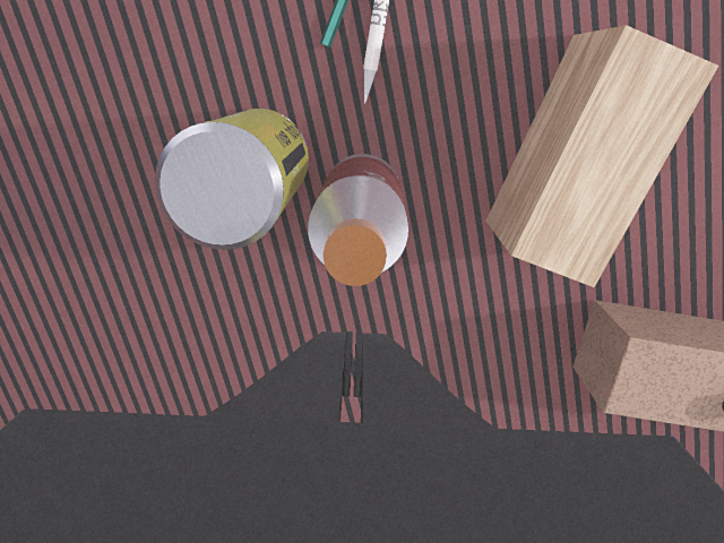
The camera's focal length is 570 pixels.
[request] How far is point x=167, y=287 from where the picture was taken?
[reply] 43.8 cm
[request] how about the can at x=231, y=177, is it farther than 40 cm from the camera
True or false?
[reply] false
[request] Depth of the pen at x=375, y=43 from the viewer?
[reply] 36.7 cm
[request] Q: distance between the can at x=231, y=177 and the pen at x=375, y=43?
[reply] 14.9 cm
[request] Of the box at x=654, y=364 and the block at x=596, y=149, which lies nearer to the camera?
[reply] the block
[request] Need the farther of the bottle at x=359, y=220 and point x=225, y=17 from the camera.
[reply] point x=225, y=17
